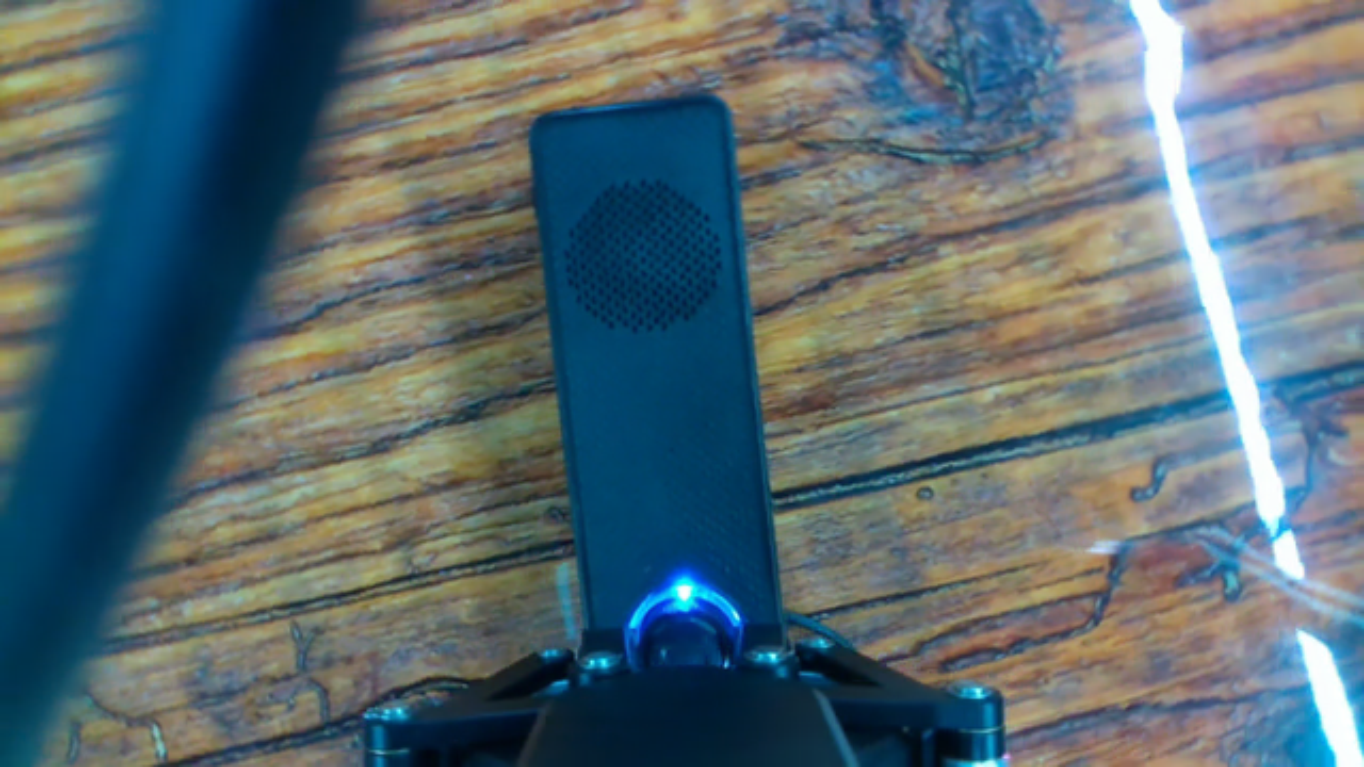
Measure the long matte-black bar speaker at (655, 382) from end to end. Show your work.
Actual span: about 13.9 cm
Endpoints: (628, 106), (676, 581)
Span in pixels = sqrt((676 - 628)^2 + (581 - 106)^2) = 477 px
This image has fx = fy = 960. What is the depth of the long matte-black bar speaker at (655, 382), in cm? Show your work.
Depth = focal length * actual span / span in pixels = 960 * 13.9 / 477 = 28.0 cm
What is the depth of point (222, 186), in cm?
32.6
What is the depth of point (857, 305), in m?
0.34
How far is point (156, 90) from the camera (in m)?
0.32
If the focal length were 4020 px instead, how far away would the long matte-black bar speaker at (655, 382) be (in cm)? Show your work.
Depth = focal length * actual span / span in pixels = 4020 * 13.9 / 477 = 117.1 cm
